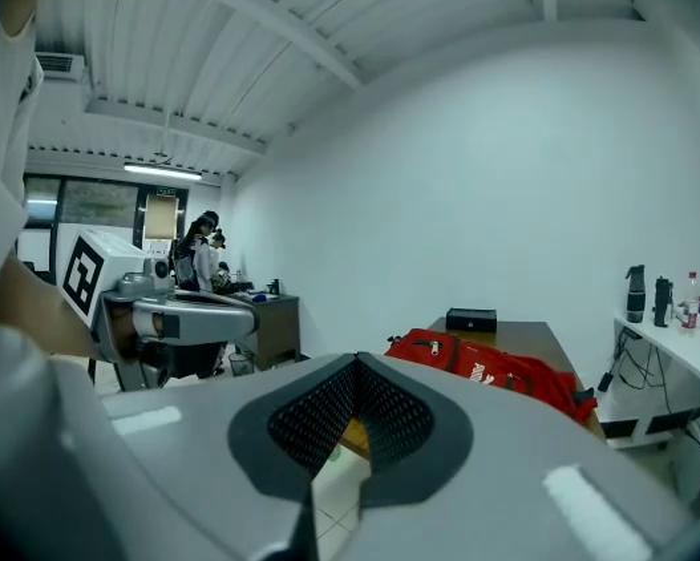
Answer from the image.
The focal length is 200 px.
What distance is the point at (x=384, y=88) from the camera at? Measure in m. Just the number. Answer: 1.18
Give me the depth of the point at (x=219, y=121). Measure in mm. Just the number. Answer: 1787
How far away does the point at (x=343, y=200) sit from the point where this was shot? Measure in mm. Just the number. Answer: 1549
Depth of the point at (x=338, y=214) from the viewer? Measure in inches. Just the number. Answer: 63
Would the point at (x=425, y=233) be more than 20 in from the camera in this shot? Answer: yes
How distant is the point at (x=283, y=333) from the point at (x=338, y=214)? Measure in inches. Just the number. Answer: 50
